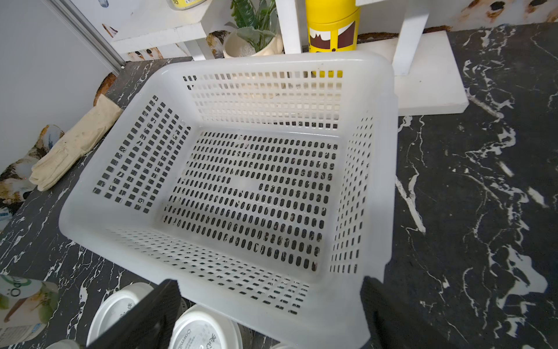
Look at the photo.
In the eye-in-hand camera, the up/down gap between the gripper's aim and the yellow bottle located at (332, 16) is 14.8 centimeters up.
Measured at the fingertips, my distance to the basket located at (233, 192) is 21.6 centimeters.
The off-center distance of the yellow bottle located at (332, 16) from the gripper centerline is 7.7 centimeters to the right.
The separation between the fingertips and the potted plant measures 31.8 centimeters.
The axial distance from the jaws to the yellow bottle located at (332, 16) is 24.8 centimeters.
